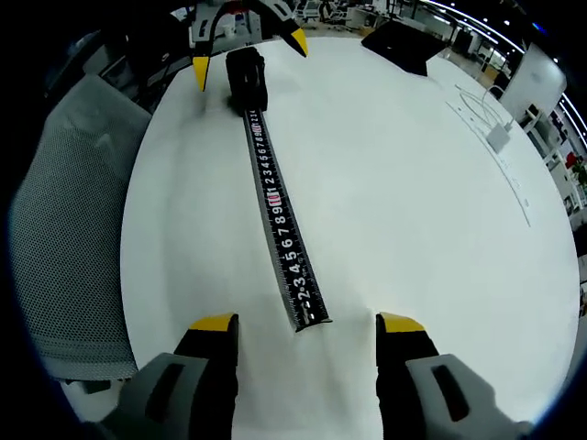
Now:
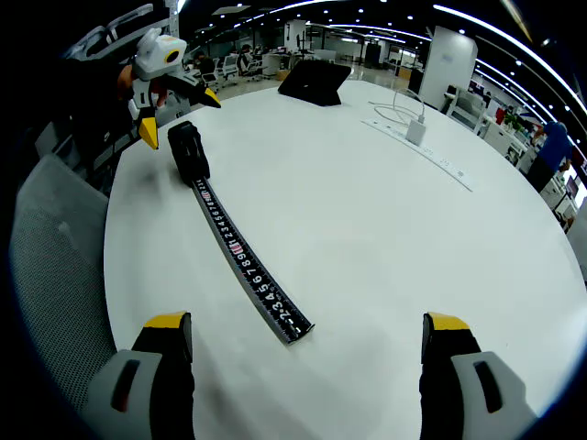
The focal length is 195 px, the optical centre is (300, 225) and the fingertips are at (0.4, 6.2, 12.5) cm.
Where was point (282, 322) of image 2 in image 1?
[298, 303]
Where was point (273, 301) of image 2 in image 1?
[297, 274]
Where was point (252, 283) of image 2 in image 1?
[280, 246]
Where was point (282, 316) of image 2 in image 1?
[301, 296]
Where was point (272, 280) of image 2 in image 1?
[304, 249]
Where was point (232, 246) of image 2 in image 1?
[270, 194]
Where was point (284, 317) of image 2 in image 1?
[302, 298]
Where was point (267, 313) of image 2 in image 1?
[285, 286]
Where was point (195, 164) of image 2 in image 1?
[253, 92]
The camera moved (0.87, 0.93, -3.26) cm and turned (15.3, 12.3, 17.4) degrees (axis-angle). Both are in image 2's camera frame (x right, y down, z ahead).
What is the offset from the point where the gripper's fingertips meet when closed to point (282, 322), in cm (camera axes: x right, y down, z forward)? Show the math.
Match in image 1: (298, 303)
Lens distortion: too large to triangulate
Depth by eye ≈ 13.8 cm
Right of the camera ≈ -1.4 cm
Down from the camera ≈ 7.6 cm
Offset = (right, down, depth) − fingertips = (-1.4, 7.6, 13.8) − (0.4, 6.2, 12.5) = (-1.8, 1.4, 1.3) cm
Between the fingers? maybe
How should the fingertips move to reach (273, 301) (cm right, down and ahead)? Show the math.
Match in image 1: (297, 274)
Lens distortion: too large to triangulate
Depth by eye ≈ 15.0 cm
Right of the camera ≈ -2.2 cm
Down from the camera ≈ 6.2 cm
Offset = (right, down, depth) − fingertips = (-2.2, 6.2, 15.0) − (0.4, 6.2, 12.5) = (-2.6, 0.0, 2.5) cm
Between the fingers? no
